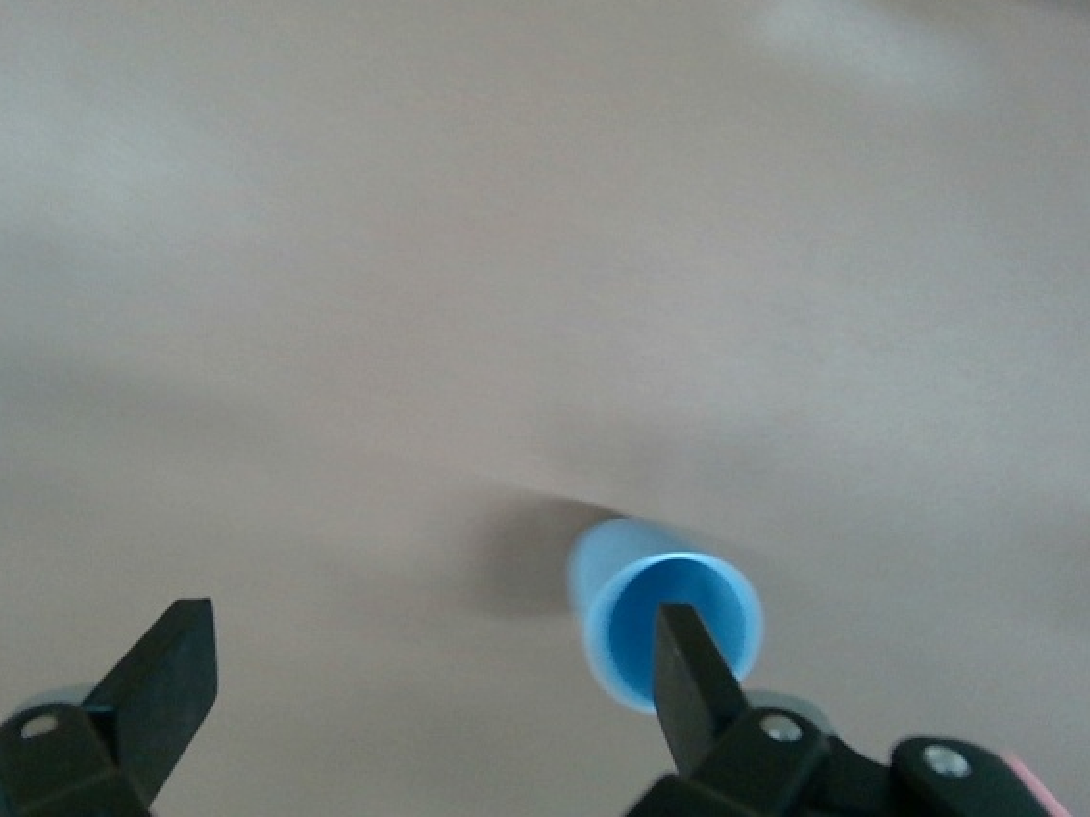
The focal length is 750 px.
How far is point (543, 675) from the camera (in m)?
0.441
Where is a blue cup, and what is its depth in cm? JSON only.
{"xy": [631, 566], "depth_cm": 33.3}
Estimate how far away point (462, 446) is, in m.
0.428
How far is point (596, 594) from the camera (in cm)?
34.2
